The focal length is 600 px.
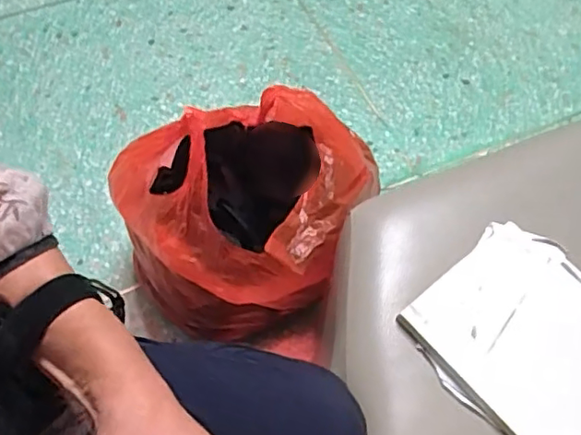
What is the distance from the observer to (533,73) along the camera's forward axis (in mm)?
1207

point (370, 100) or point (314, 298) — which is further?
point (370, 100)

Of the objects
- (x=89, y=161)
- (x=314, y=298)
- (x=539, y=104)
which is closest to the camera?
(x=314, y=298)

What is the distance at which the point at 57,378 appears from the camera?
1.150ft

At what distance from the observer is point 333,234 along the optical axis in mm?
706

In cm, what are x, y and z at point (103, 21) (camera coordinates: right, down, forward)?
(-38.4, -40.3, 122.8)

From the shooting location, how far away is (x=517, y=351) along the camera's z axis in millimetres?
562

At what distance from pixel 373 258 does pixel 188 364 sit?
222 mm

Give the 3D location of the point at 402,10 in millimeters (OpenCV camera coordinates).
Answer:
(238, -441, 1269)

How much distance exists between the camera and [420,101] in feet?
3.831

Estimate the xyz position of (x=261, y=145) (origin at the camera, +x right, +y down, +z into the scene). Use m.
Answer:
(-0.044, -0.111, 0.912)

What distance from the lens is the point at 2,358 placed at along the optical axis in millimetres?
368

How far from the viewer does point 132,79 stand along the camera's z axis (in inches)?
45.58

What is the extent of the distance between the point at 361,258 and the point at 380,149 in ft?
1.720

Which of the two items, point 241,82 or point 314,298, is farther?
point 241,82

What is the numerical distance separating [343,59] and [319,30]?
8.4cm

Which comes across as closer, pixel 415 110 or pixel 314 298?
pixel 314 298

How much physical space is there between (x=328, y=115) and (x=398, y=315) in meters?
0.279

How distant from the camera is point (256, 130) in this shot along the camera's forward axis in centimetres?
90.5

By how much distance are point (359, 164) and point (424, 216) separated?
0.140 m

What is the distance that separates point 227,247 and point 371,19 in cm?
78.9

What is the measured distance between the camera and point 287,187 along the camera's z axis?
0.908 m

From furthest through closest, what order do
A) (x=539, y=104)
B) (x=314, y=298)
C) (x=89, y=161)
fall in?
1. (x=539, y=104)
2. (x=89, y=161)
3. (x=314, y=298)
